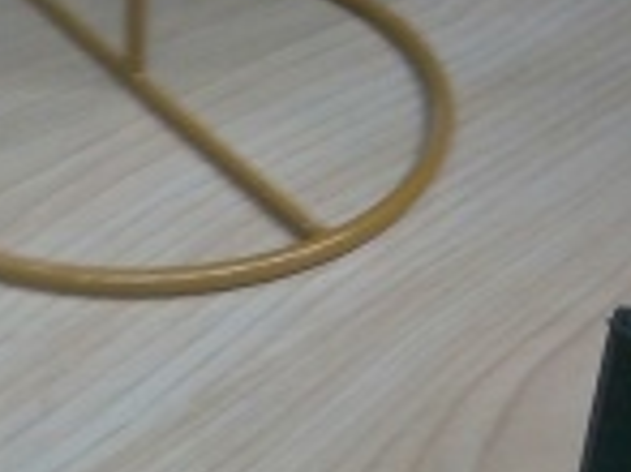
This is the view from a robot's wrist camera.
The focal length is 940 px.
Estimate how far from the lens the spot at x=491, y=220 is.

~22.0 cm

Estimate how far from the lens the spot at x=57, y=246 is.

~19.4 cm

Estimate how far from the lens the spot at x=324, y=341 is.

~18.4 cm

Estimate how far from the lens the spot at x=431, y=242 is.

~21.2 cm

